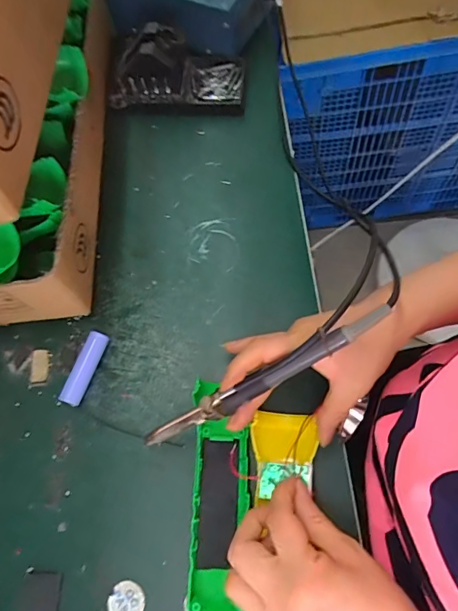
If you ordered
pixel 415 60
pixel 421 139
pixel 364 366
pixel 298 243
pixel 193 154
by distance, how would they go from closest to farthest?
pixel 364 366 → pixel 298 243 → pixel 193 154 → pixel 415 60 → pixel 421 139

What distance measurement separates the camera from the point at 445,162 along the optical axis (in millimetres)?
1064

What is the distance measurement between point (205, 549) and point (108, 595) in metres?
0.089

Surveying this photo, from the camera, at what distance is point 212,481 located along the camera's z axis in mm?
405

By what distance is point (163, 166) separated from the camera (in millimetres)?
466

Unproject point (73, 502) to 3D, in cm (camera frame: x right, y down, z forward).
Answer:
(-12.7, 16.1, 34.9)

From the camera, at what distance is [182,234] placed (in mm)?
436

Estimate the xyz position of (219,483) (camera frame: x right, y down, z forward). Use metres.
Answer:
(-0.009, 0.168, 0.404)

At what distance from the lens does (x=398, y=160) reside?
1.015 meters

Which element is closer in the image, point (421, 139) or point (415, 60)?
point (415, 60)

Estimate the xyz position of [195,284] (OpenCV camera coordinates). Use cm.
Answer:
(-3.2, -2.0, 41.1)

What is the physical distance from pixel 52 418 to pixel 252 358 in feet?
0.644

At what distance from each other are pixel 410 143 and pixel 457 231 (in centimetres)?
31.8

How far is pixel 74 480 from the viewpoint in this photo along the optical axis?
13.99 inches

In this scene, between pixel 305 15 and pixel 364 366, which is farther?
pixel 305 15

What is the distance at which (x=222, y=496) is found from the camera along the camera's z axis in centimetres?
40.0

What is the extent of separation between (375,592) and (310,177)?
93.8 cm

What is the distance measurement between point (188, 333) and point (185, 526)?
0.159 meters

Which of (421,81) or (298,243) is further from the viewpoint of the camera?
(421,81)

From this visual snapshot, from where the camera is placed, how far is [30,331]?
406 mm

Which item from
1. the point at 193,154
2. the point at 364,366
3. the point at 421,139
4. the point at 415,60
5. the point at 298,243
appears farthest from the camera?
the point at 421,139

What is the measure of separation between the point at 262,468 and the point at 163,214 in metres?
0.267

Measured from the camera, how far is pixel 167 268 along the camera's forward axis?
0.423m
